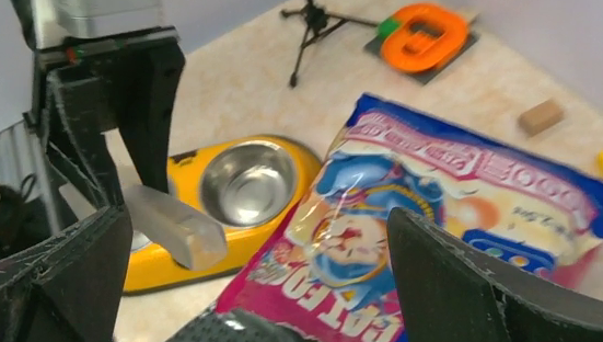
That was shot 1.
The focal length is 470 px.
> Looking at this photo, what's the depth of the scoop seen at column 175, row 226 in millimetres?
245 mm
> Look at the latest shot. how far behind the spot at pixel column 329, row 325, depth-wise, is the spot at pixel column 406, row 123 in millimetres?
153 mm
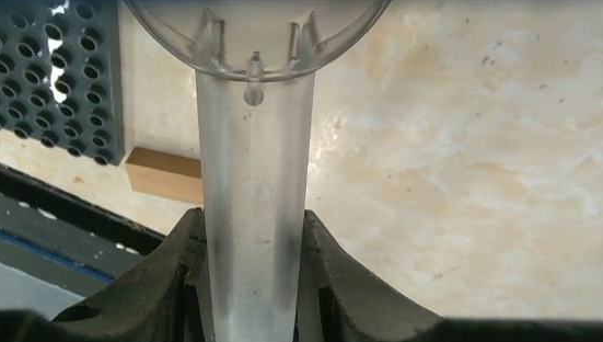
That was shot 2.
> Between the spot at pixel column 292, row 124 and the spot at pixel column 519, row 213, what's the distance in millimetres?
176 mm
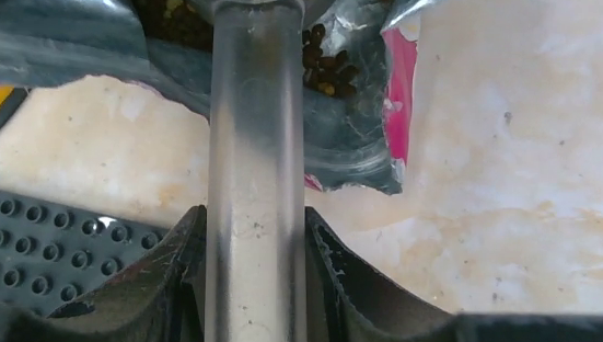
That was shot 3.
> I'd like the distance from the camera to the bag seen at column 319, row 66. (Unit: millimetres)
193 mm
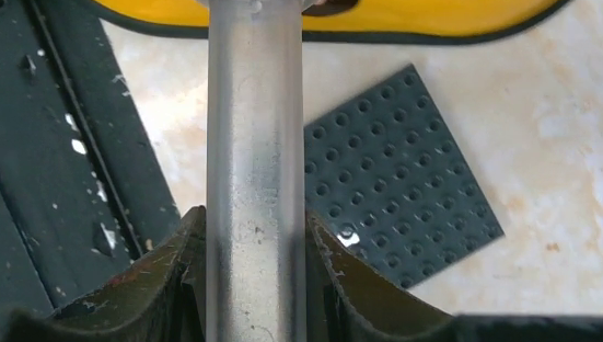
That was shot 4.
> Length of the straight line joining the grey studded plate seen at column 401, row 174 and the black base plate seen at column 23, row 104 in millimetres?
244 mm
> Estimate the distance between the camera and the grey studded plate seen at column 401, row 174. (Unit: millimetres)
304 mm
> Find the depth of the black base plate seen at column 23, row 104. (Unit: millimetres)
287 mm
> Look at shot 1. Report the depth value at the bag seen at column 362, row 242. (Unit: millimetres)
421 mm
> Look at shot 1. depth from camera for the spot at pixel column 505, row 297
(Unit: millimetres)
83 mm
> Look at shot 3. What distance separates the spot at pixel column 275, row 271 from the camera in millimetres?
112 mm
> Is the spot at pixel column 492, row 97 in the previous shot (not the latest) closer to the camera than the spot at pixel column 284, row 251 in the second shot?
no
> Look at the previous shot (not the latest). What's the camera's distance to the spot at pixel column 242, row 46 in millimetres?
123 mm
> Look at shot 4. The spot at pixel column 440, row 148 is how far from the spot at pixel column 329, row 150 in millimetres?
70 mm
